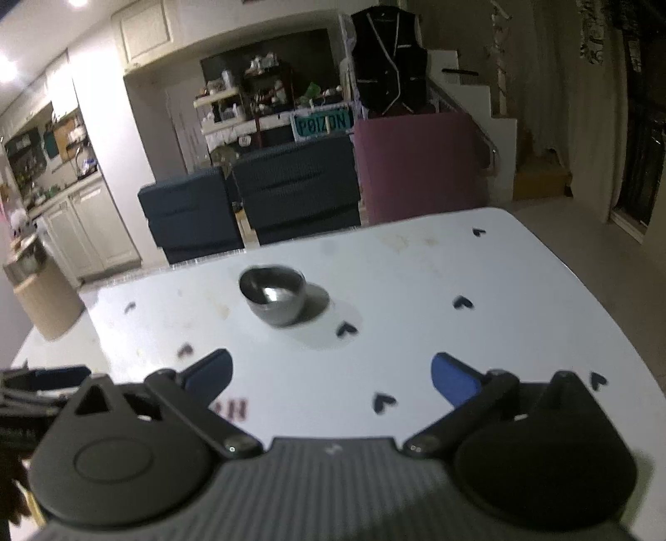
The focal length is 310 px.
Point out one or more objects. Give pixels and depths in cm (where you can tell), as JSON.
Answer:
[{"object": "tan bin", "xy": [46, 299]}, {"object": "table", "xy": [416, 270], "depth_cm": 51.5}]

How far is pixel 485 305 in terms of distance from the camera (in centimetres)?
42.8

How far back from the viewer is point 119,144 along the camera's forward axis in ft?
5.03

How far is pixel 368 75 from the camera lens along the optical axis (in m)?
1.48

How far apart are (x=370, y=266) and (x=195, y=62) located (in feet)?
7.31

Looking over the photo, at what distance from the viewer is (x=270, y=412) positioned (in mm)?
354

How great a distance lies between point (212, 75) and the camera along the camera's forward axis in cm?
168.3

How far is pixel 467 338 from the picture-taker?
1.280ft

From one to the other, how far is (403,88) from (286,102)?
79.2cm

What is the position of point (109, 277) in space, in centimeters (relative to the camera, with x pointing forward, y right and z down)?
(212.0, -195.2, -8.7)

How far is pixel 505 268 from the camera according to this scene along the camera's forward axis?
480 millimetres

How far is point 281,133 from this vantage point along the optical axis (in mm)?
1773

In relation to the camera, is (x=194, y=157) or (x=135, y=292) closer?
(x=135, y=292)

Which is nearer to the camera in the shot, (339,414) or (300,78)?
(339,414)

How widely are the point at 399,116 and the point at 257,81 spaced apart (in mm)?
985

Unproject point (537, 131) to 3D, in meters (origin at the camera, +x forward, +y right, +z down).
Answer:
(1.963, 1.731, -1.342)

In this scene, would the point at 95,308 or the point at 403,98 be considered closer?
the point at 95,308

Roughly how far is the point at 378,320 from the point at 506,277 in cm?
23.6
